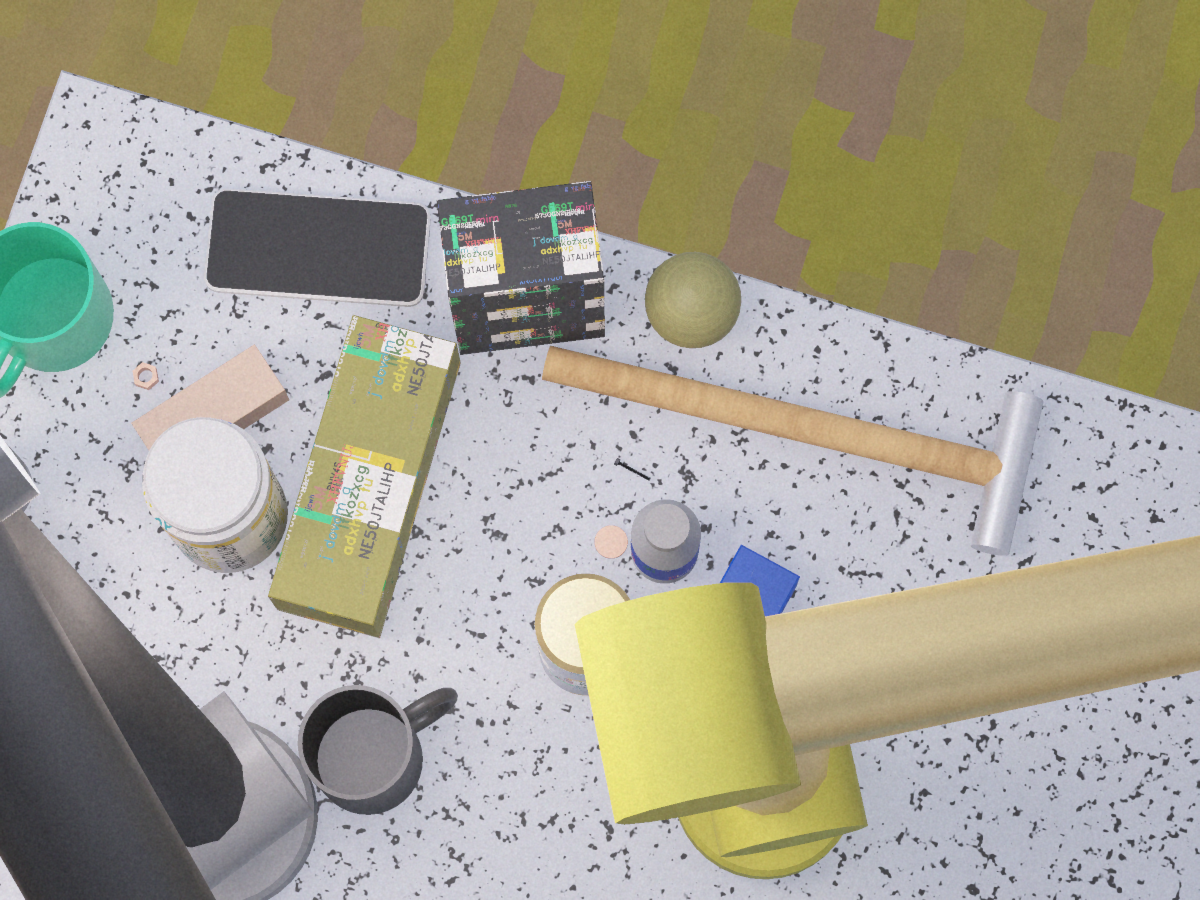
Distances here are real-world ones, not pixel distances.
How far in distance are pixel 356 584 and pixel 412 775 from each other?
0.434 ft

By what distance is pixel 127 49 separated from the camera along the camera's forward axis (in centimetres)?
305.9

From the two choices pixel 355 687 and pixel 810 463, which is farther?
pixel 810 463

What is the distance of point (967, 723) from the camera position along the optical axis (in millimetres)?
2199

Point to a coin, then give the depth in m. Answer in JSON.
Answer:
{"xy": [611, 541], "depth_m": 2.223}

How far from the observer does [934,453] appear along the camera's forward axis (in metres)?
2.21

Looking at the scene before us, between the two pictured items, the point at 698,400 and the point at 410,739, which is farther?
the point at 698,400

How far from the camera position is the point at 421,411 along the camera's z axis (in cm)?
217.7

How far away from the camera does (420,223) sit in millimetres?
2261

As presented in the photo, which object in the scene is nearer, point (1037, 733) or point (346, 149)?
point (1037, 733)

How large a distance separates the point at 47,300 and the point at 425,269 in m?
0.27

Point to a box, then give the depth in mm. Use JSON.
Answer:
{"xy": [365, 476], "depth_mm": 2168}

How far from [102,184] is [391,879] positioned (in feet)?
1.74

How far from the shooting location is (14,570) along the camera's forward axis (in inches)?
57.49

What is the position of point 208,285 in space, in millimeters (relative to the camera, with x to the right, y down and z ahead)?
(-273, -115, 2254)

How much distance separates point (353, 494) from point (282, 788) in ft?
0.74

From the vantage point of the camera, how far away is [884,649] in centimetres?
162.0

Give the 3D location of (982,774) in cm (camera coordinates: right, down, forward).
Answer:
(25.9, 22.0, 219.2)

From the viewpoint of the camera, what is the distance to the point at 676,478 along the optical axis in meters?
2.23
